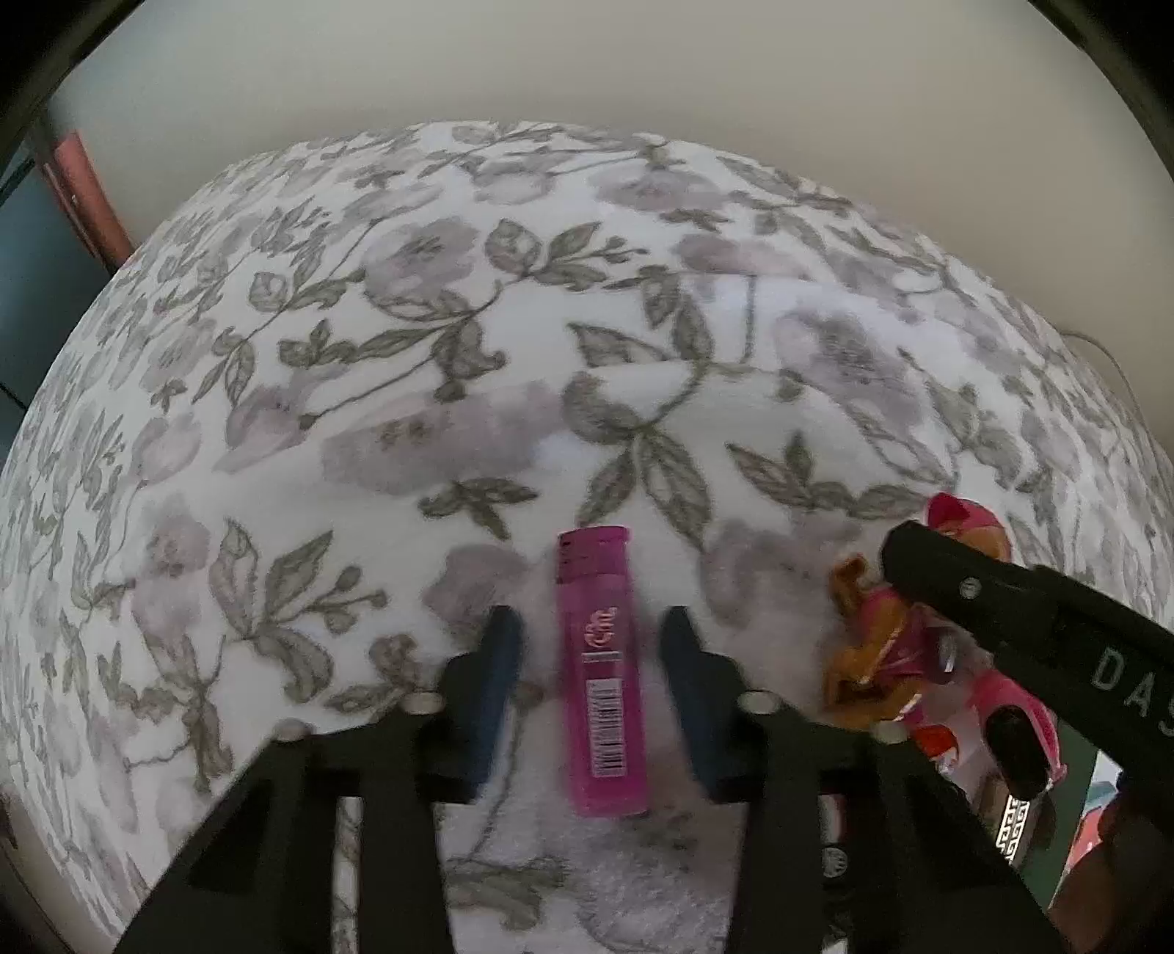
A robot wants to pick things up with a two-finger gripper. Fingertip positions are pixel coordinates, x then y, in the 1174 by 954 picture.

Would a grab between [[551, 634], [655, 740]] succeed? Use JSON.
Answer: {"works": false, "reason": "finger_hits_object"}

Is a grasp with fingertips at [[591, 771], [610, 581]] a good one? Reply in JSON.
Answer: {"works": false, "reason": "too_narrow"}

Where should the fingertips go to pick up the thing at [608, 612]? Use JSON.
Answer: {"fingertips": [[526, 680], [677, 669]]}

